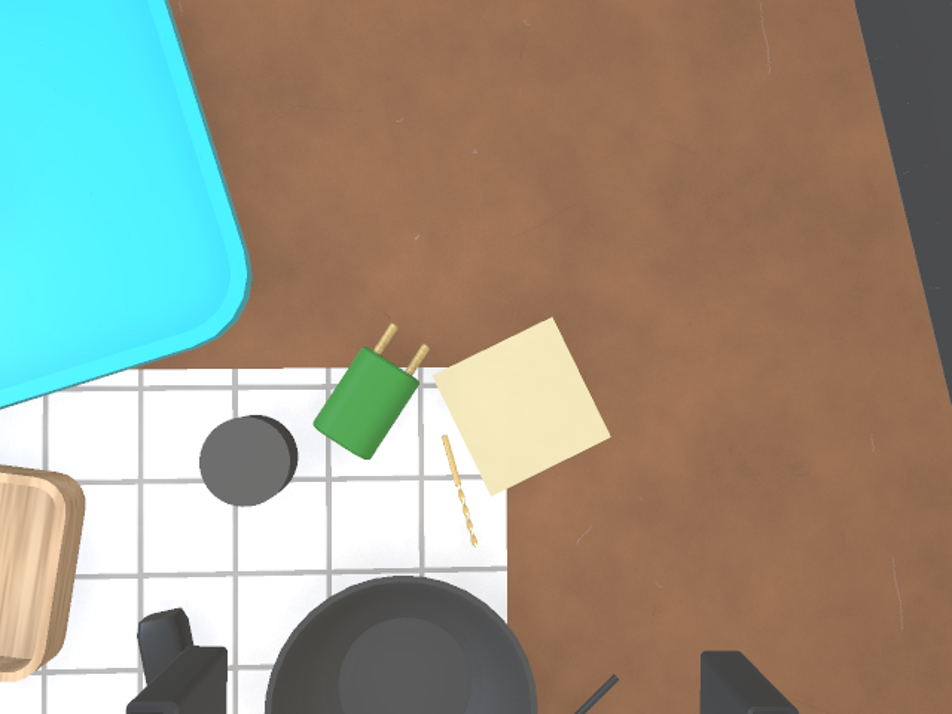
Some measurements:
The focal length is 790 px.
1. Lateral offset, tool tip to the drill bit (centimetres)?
0.4 centimetres to the left.
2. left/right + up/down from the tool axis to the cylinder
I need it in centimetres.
10.6 centimetres to the left, 1.8 centimetres up.
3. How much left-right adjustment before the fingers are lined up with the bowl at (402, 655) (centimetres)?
3.3 centimetres to the left.
